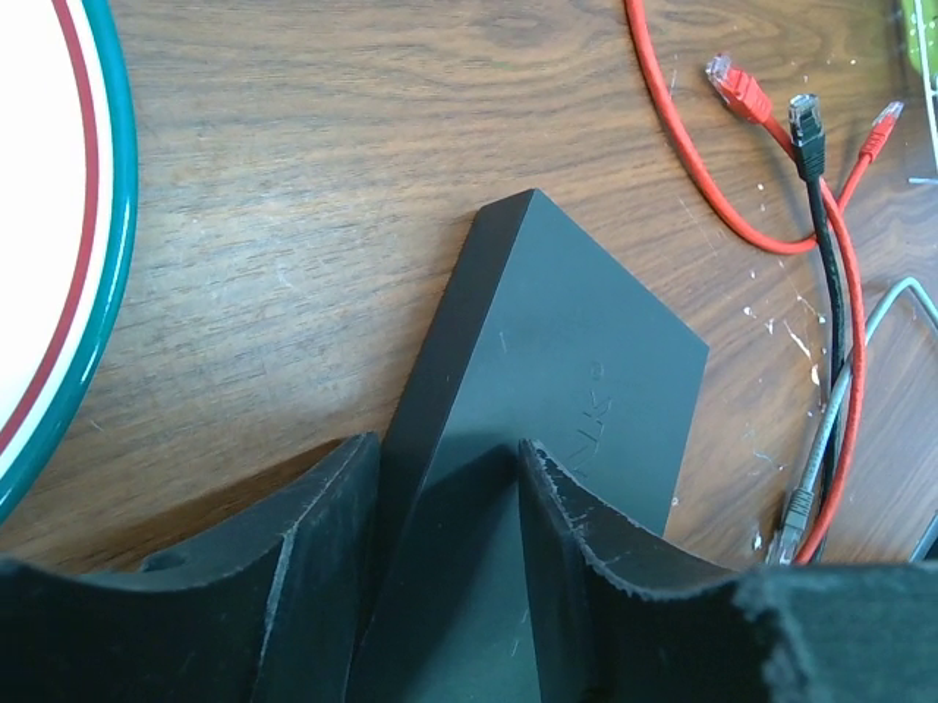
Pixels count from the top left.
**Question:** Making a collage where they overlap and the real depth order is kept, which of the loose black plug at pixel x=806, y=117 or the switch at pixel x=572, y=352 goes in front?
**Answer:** the switch

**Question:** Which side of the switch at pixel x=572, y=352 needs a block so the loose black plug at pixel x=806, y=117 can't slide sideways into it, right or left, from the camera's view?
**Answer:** right

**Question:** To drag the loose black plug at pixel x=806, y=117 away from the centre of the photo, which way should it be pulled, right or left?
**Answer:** right

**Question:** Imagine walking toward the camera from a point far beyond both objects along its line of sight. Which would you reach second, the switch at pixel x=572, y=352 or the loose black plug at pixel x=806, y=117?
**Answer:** the switch

